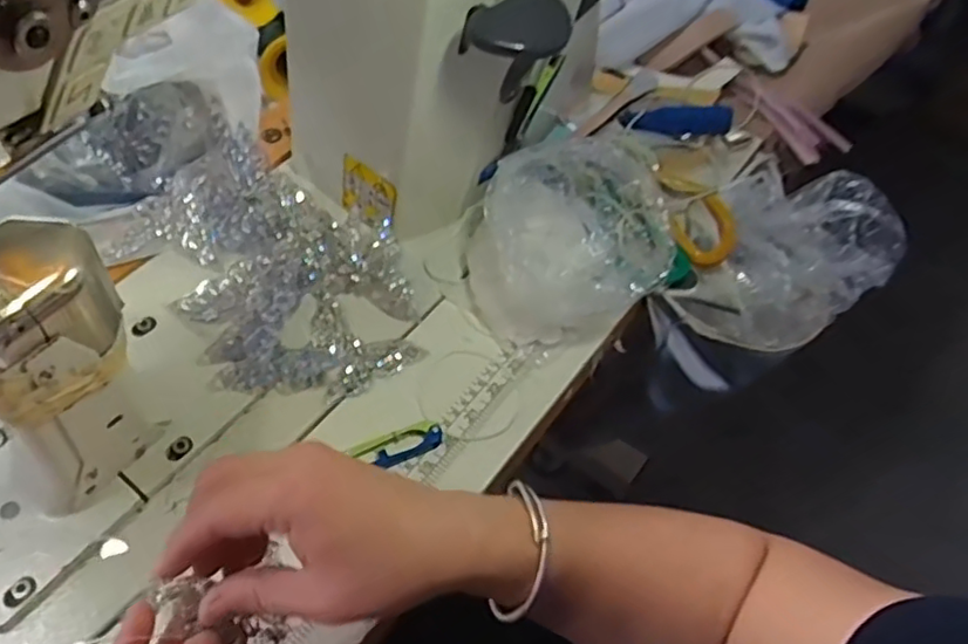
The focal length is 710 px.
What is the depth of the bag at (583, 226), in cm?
50.8
